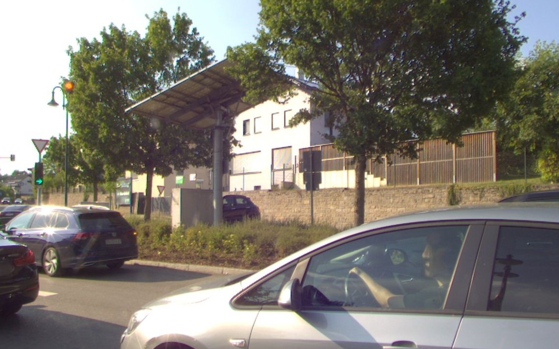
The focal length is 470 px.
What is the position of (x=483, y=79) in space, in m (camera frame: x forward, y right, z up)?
(8.71, 3.63, 1.62)

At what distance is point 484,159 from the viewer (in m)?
24.6

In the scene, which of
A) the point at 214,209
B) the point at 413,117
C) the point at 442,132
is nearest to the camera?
the point at 442,132

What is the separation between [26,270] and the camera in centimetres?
558

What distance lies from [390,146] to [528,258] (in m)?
10.2

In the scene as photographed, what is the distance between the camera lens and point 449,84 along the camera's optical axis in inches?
360

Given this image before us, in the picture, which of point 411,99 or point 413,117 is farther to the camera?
point 411,99

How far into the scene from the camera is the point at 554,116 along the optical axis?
18.8m

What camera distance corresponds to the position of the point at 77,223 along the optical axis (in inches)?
377

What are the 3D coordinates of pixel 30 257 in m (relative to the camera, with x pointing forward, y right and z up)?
(5.72, -3.09, -0.99)

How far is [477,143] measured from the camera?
24.9m

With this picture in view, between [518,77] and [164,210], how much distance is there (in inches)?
1515

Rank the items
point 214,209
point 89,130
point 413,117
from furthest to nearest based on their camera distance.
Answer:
point 89,130 > point 214,209 > point 413,117

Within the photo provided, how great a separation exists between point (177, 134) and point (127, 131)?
207cm

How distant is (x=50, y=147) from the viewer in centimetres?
2790

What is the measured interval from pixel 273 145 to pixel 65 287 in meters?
31.9

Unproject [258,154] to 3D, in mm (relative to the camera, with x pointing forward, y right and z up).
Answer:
(41334, -1841, 1646)

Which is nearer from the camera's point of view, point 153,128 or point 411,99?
point 411,99

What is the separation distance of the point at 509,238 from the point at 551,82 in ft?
75.3

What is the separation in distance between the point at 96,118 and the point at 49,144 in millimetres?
9845

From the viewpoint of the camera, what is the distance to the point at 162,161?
17616 millimetres

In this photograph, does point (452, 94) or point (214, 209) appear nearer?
point (452, 94)

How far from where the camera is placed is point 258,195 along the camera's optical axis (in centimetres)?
3366
